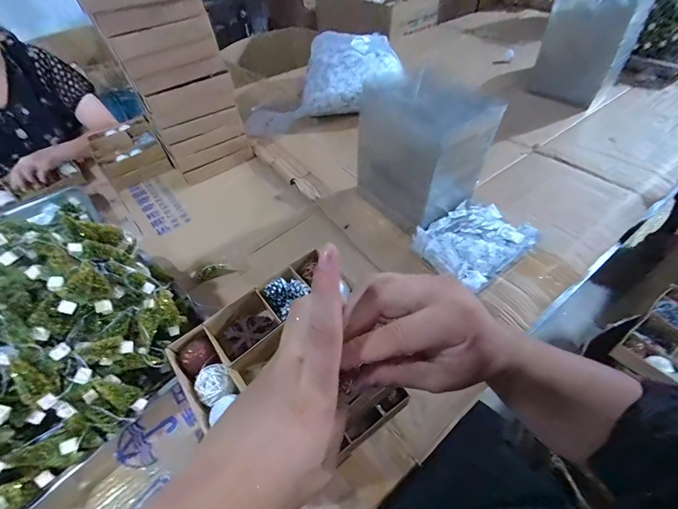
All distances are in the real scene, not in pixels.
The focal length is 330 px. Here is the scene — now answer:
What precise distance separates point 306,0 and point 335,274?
2.609 metres

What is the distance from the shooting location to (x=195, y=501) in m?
0.174

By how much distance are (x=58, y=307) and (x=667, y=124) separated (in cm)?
139.1

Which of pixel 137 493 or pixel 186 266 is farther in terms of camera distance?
pixel 186 266

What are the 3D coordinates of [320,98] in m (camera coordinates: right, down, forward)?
(-0.058, -0.486, 1.032)

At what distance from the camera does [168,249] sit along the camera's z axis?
0.780m

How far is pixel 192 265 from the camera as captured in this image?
0.750 m

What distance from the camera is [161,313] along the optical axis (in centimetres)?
54.2

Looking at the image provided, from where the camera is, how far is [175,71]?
756 mm

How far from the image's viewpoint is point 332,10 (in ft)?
5.440

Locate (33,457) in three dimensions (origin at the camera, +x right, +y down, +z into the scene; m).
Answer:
(-0.398, 0.263, 0.432)

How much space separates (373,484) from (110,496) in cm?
38.2

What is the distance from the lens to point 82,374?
466 millimetres

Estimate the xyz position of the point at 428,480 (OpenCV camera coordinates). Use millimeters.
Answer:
(148, 374, 550)

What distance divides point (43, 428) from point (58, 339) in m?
0.146

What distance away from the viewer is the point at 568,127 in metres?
0.888

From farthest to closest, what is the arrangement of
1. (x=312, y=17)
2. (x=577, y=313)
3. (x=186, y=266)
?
(x=312, y=17), (x=577, y=313), (x=186, y=266)

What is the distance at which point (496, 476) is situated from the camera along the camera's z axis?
0.533 m

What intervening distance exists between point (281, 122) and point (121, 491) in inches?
39.38

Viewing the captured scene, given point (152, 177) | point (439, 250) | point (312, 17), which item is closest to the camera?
point (439, 250)

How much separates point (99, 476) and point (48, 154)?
2.818 feet

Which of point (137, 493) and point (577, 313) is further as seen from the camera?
point (577, 313)

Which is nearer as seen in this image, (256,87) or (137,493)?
(137,493)
